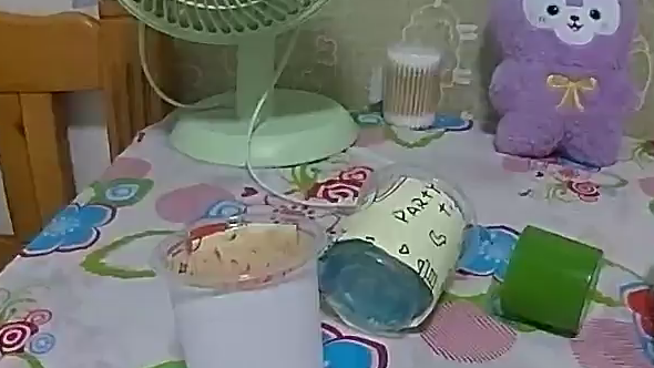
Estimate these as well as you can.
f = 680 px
[request] If the cream printed cup at pixel <397, 251> and the purple plush toy at pixel <564, 44> swapped places, would the cream printed cup at pixel <397, 251> look smaller to the camera afterward?
[reply] Yes
[request] If y grows downward from the top of the photo, does the small green cup at pixel <550, 280> have a smaller y than the purple plush toy at pixel <564, 44>?
[reply] No
[request] Measured horizontally, which side edge of the photo is a longer distance from the small green cup at pixel <550, 280>: left or right?
[reply] Left
[request] If the small green cup at pixel <550, 280> were pushed straight toward the white sleeve at pixel <248, 322>, which way would it move from the camera's view, left or right?
[reply] Left
[request] In a horizontally flipped, selfie-style version of this photo, is the purple plush toy at pixel <564, 44> on the left or right?
[reply] Left
[request] If the image were displayed upside down on a monitor, which of the purple plush toy at pixel <564, 44> or the small green cup at pixel <550, 280> would a viewer see further down the screen?
[reply] The purple plush toy
